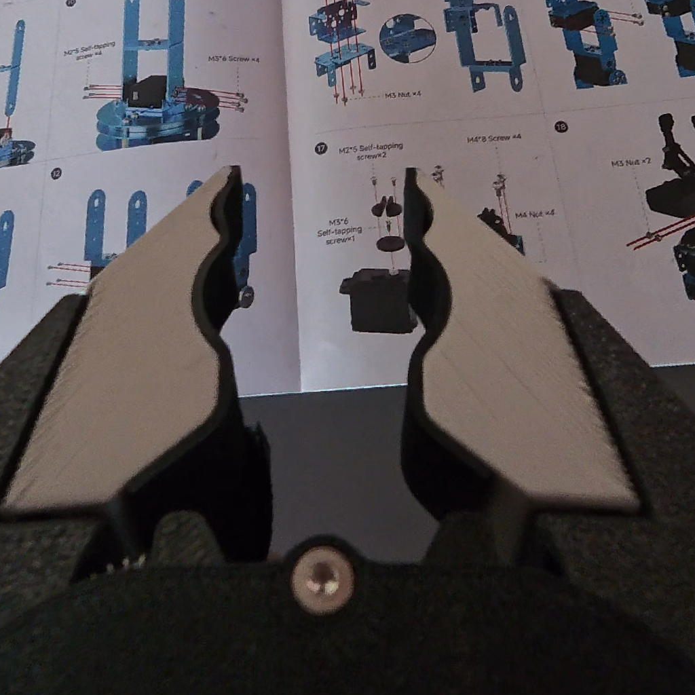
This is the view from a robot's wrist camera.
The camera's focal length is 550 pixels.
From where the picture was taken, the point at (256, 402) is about 0.209 m away.
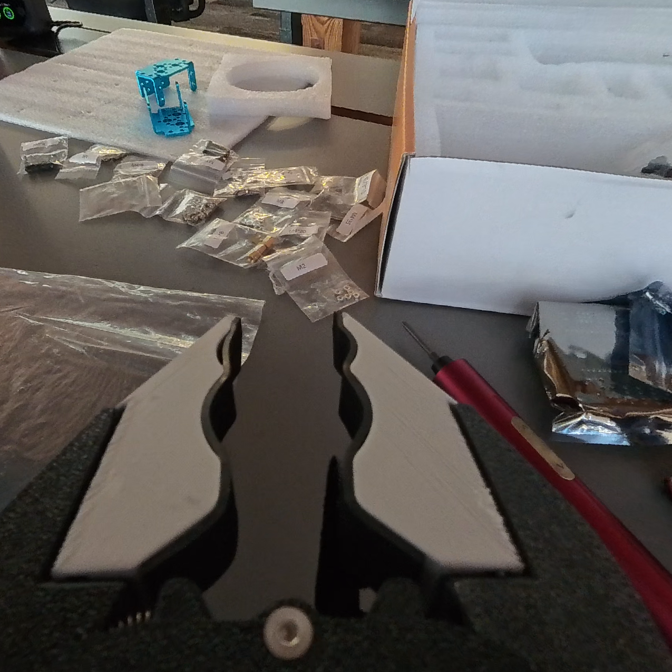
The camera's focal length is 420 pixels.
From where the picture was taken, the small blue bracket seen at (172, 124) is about 0.392 m away.
